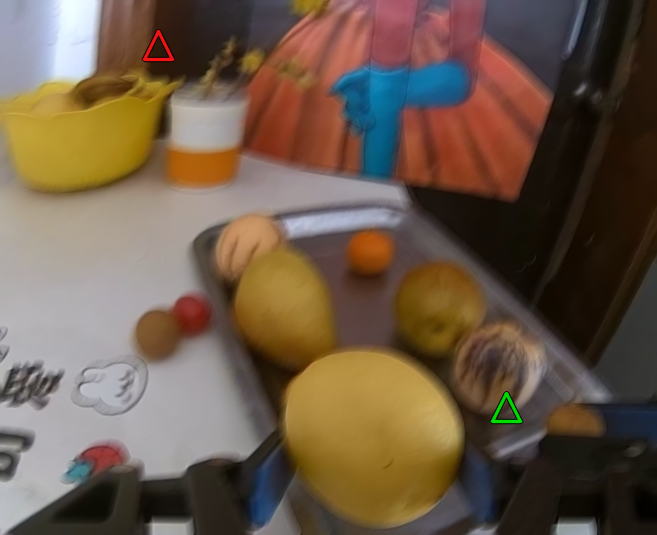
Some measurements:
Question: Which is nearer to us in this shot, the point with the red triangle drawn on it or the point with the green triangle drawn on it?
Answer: point with the green triangle drawn on it

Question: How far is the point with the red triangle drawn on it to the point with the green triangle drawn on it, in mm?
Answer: 594

